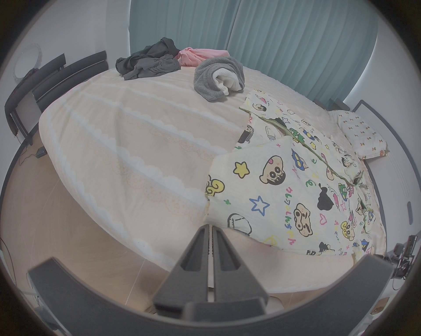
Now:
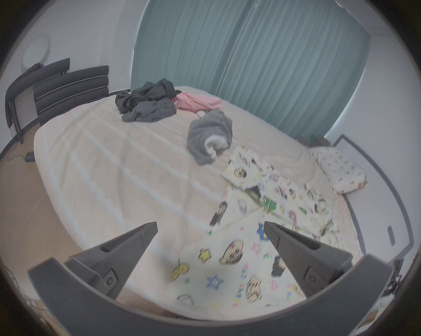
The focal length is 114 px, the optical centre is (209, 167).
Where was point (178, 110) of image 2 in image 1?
[183, 67]
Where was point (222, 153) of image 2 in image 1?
[234, 95]
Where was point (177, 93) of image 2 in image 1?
[180, 50]
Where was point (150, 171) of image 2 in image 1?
[153, 106]
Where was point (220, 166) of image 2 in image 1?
[234, 104]
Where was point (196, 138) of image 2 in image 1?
[203, 74]
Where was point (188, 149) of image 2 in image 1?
[195, 90]
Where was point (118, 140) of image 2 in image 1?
[120, 91]
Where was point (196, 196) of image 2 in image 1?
[208, 124]
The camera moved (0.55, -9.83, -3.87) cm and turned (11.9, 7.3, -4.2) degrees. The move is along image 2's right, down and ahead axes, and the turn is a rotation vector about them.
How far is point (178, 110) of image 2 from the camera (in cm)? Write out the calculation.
In image 1: (183, 67)
Lens distortion: too large to triangulate
Estimated depth ≈ 53.4 cm
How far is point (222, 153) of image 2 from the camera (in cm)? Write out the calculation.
In image 1: (234, 95)
Lens distortion: too large to triangulate
Estimated depth ≈ 38.8 cm
